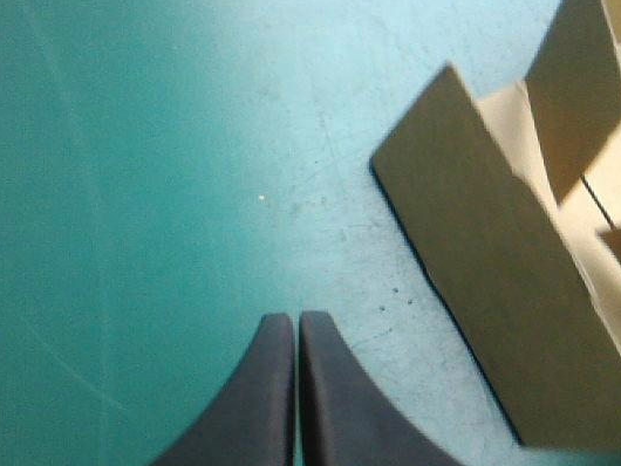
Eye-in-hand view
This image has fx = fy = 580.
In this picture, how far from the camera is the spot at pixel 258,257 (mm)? 326 mm.
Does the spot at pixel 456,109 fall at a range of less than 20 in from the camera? Yes.
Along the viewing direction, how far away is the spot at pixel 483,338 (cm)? 31.1 cm.
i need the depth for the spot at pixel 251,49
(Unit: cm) 34.6 cm.
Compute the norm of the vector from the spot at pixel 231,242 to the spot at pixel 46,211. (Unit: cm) 10.1 cm.
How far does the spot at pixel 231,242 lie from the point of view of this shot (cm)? 32.6 cm.
